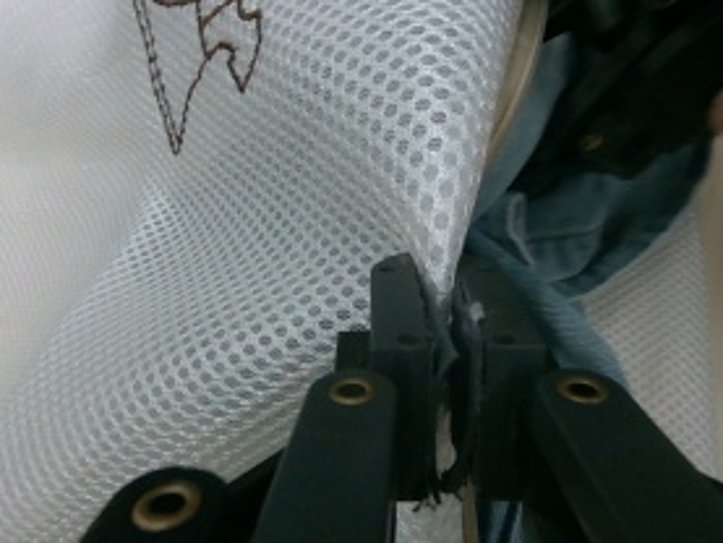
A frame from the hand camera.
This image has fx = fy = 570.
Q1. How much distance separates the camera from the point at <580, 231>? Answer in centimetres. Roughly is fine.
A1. 22 centimetres

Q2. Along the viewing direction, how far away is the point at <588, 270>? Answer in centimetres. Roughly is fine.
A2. 23 centimetres

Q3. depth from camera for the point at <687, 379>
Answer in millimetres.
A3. 214 millimetres

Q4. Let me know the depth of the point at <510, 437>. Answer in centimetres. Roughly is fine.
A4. 8 centimetres

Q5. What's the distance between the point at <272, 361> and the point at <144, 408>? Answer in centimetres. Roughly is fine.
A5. 4 centimetres

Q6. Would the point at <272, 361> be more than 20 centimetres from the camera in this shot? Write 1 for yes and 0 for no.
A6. 0

